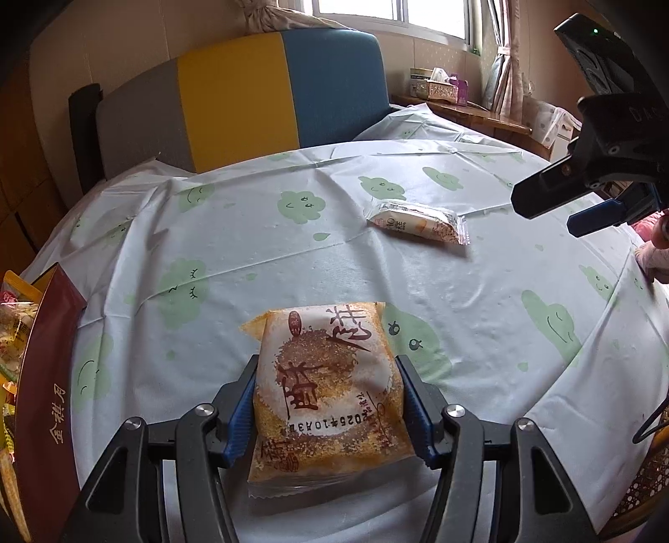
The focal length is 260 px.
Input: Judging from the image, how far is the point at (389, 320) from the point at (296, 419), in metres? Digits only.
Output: 0.080
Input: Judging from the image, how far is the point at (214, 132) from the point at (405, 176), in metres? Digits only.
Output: 0.737
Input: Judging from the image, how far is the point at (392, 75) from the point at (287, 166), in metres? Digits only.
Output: 1.195
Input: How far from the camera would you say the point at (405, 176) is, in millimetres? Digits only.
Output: 281
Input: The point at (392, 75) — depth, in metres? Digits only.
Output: 0.930
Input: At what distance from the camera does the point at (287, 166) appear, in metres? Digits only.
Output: 0.303
